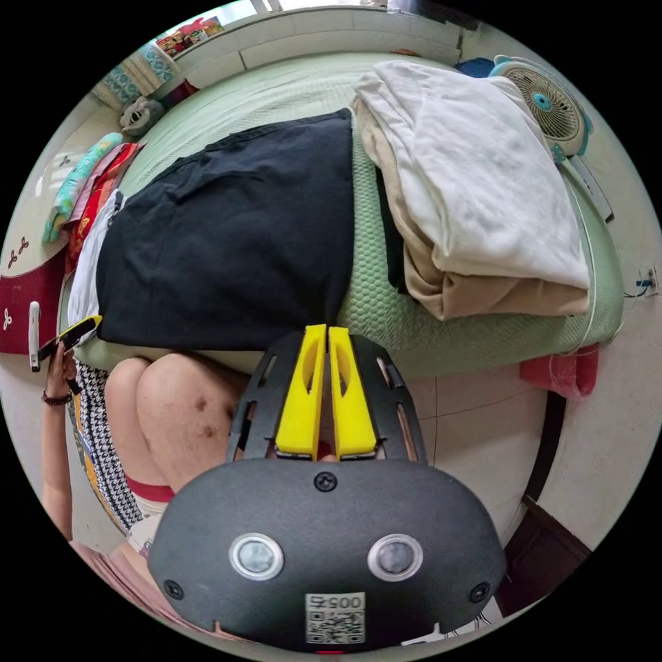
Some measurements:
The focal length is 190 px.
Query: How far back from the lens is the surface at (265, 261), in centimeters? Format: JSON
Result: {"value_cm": 17}
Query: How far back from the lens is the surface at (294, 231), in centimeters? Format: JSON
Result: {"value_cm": 17}
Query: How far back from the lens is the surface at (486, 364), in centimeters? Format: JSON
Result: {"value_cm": 19}
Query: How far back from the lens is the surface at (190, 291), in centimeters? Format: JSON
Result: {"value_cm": 18}
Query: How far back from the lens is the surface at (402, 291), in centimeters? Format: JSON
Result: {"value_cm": 14}
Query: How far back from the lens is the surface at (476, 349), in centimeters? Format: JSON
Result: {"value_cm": 17}
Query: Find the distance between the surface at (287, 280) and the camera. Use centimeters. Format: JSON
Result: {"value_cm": 17}
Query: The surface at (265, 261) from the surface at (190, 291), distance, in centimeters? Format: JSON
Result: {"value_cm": 10}
